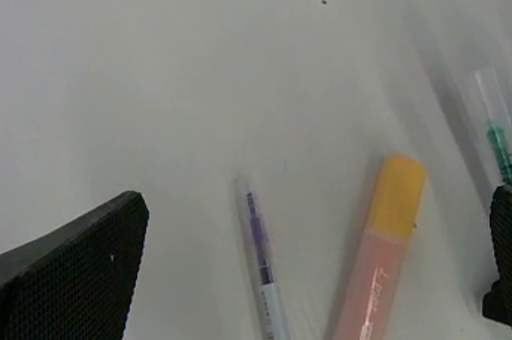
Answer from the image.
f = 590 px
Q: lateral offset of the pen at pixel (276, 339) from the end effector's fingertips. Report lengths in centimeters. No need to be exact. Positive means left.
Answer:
2
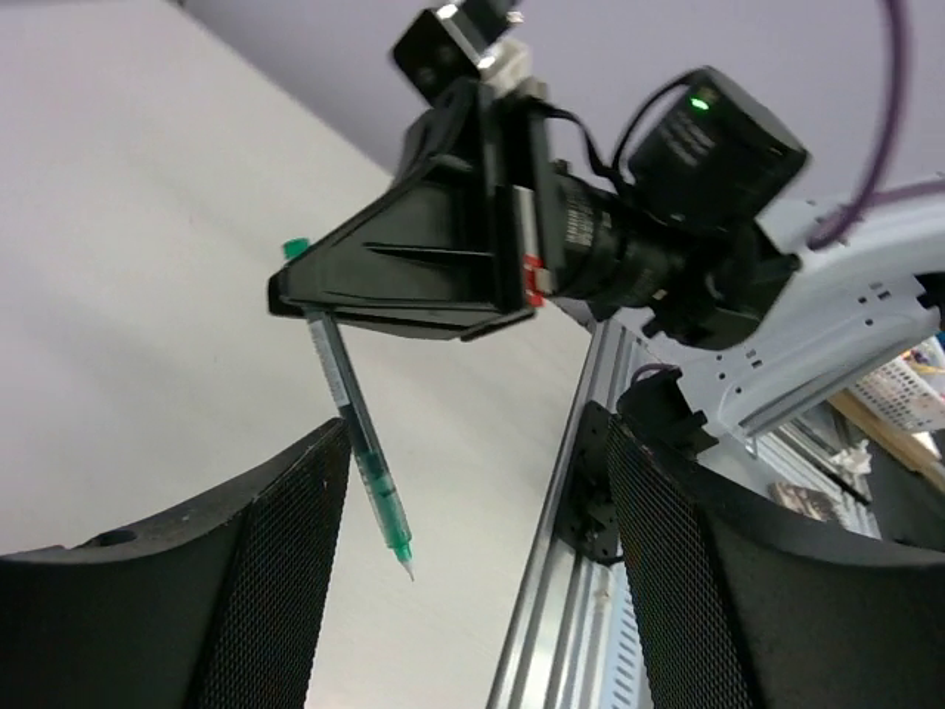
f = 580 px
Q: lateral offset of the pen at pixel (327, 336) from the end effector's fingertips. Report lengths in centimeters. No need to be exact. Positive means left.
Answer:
5
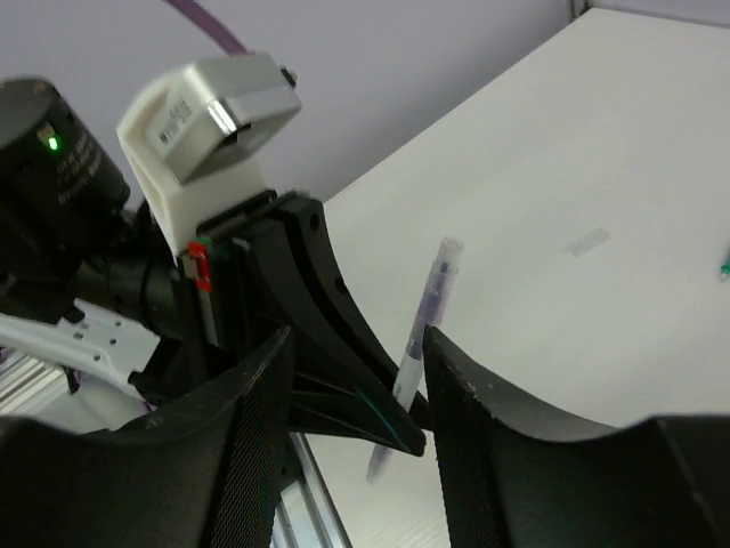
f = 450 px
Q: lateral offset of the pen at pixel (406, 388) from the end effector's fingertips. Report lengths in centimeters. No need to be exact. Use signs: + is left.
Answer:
-2
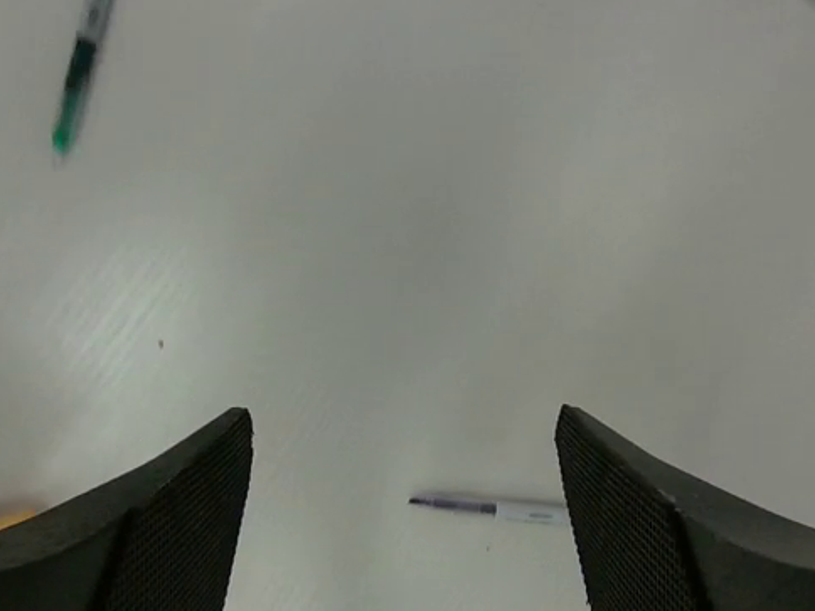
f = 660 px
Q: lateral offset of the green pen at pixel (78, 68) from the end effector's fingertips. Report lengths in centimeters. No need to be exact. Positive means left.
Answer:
16
